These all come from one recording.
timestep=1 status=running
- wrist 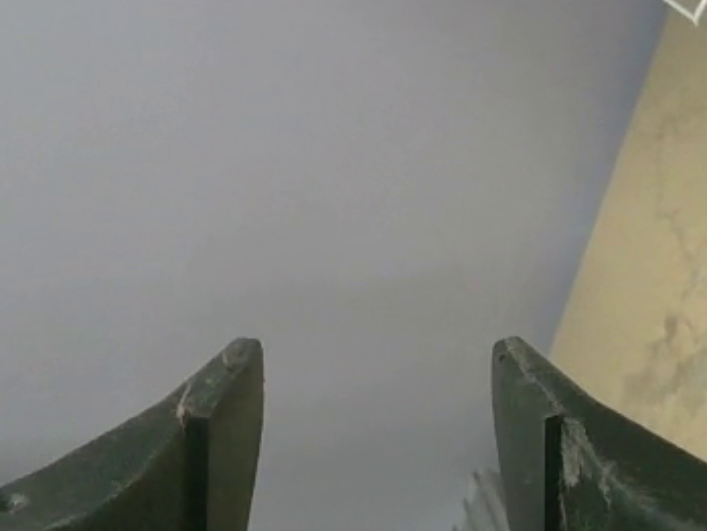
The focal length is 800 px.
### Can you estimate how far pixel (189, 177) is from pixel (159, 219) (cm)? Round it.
Roughly 5 centimetres in a straight line.

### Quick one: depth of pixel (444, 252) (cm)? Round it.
Close to 69 centimetres.

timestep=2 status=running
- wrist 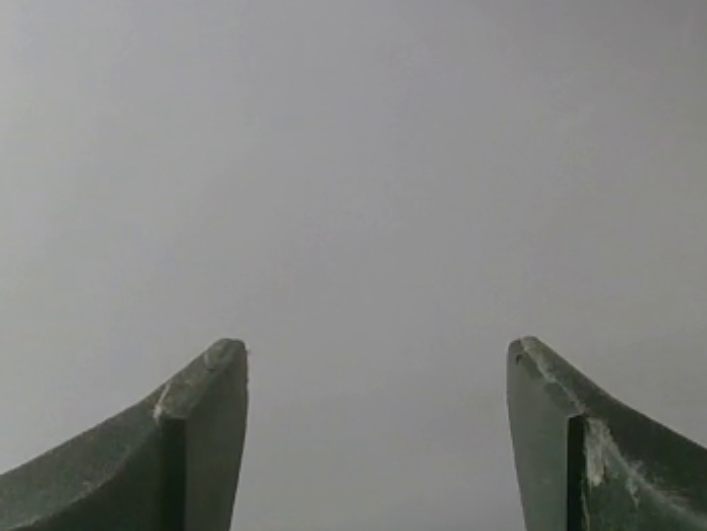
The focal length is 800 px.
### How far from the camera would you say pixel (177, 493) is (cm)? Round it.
Close to 10 centimetres.

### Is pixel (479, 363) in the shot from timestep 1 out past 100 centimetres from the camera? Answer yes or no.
no

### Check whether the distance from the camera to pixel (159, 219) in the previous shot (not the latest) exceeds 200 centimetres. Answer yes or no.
no

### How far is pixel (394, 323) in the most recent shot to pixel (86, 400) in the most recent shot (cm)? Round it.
Somewhere around 31 centimetres.

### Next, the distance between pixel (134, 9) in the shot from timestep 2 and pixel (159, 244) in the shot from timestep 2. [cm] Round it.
They're about 20 centimetres apart.

